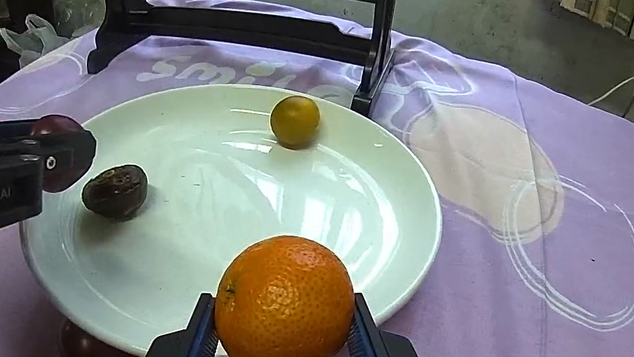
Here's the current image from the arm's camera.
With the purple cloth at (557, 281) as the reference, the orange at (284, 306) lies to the left in the picture.
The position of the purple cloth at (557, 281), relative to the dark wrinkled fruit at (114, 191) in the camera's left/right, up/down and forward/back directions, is 28.6 cm right, 6.0 cm down and 0.4 cm back.
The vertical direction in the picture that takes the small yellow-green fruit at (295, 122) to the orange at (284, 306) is down.
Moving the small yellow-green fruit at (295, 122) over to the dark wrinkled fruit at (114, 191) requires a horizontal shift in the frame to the left.
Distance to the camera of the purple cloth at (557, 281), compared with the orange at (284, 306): farther.
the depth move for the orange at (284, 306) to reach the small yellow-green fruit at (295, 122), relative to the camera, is farther
